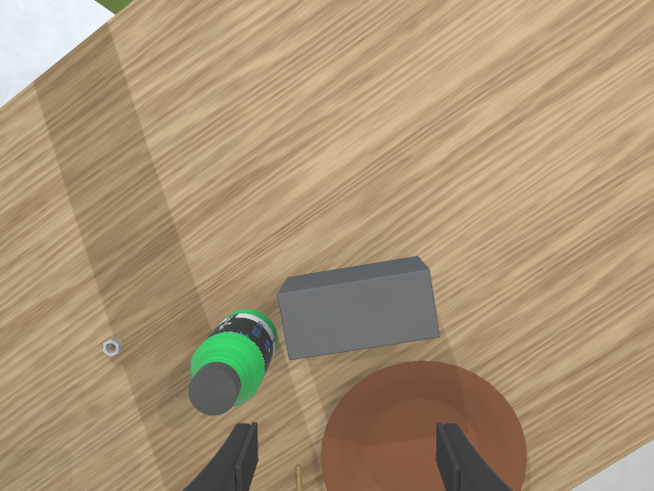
the surface at <122, 67>–the nut near <109, 350> distance (centimeters): 22.8
closest between the nut near <109, 350> and the bottle near <232, 362>: bottle
the plate near <402, 429> behind the block near <358, 308> (depth) (centimeters): 7.4
distance from camera to the surface at <449, 233> (centimeters): 41.7
depth to the surface at <457, 174> (centimeters): 41.1
the surface at <32, 28> z distance from camera (centimeters): 110.3
